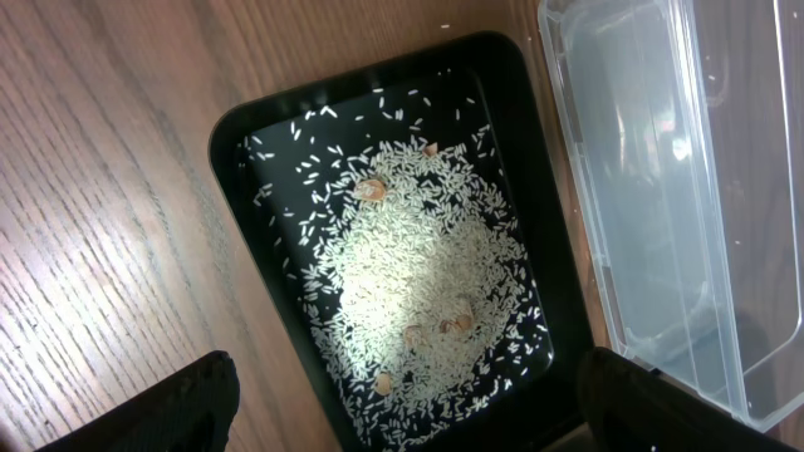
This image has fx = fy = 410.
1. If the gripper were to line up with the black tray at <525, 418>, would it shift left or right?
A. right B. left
A. right
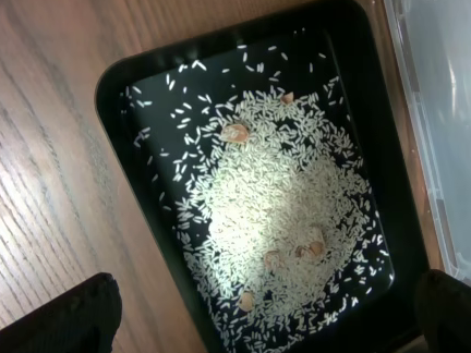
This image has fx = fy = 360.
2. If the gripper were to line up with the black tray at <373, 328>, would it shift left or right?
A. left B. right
B. right
